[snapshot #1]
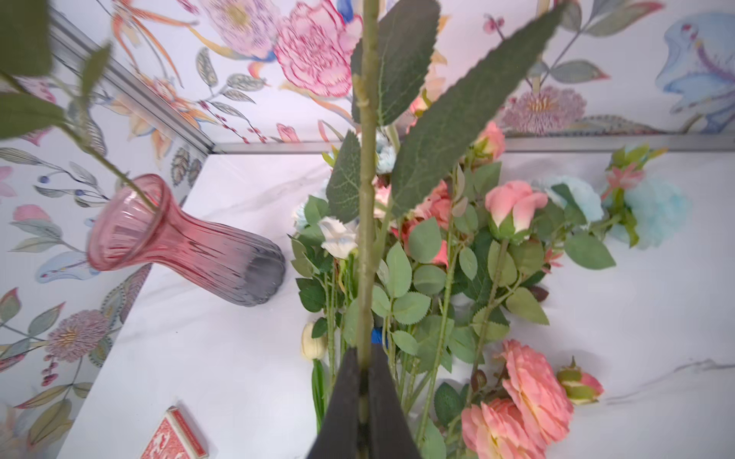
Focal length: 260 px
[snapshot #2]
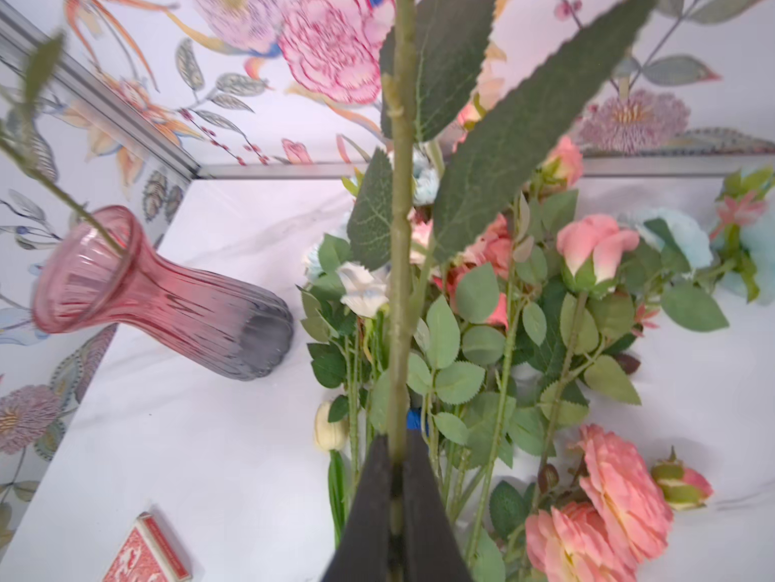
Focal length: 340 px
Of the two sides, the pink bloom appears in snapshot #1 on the right.
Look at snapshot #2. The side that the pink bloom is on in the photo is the right.
